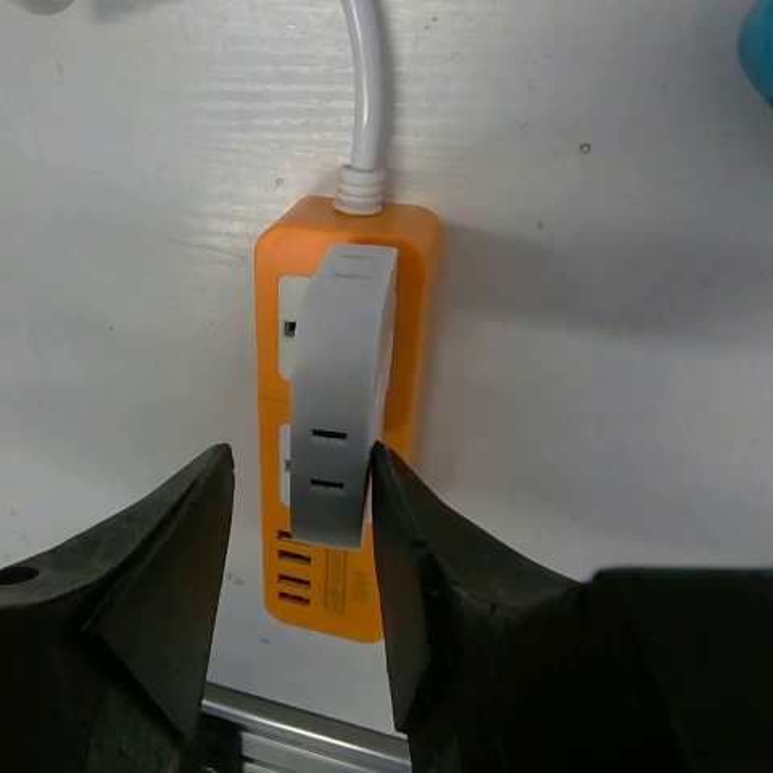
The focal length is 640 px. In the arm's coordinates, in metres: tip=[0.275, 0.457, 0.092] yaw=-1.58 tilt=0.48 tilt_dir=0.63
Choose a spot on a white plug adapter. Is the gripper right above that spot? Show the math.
White plug adapter: at (338, 401)
Spot straight below the gripper: (299, 461)
Offset right in the image ≈ 0.011 m
Offset up in the image ≈ 0.019 m
Image right, in the arm's axes = (cos(yaw), sin(yaw)) = (cos(-1.58), sin(-1.58)) = (-0.009, -1.000)
Image up, in the arm's axes = (-sin(yaw), cos(yaw)) = (1.000, -0.009)
Move = offset right × image right + offset up × image up = 0.011 × (-0.009, -1.000) + 0.019 × (1.000, -0.009) = (0.019, -0.011) m
Goal = tip + move = (0.275, 0.457) + (0.019, -0.011) = (0.294, 0.446) m
Length of the move = √(0.019² + (-0.011)²) = 0.022 m
Lined up (within 0.02 m)? 0.022 ≥ 0.02, so no
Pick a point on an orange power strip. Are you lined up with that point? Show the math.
Orange power strip: at (413, 306)
Spot straight below the gripper: (299, 461)
Offset right in the image ≈ 0.018 m
Offset up in the image ≈ 0.025 m
Image right, in the arm's axes = (cos(yaw), sin(yaw)) = (cos(-1.58), sin(-1.58)) = (-0.009, -1.000)
Image up, in the arm's axes = (-sin(yaw), cos(yaw)) = (1.000, -0.009)
Move = offset right × image right + offset up × image up = 0.018 × (-0.009, -1.000) + 0.025 × (1.000, -0.009) = (0.025, -0.018) m
Goal = tip + move = (0.275, 0.457) + (0.025, -0.018) = (0.300, 0.439) m
Length of the move = √(0.025² + (-0.018)²) = 0.031 m
Lined up (within 0.02 m)? 0.031 ≥ 0.02, so no
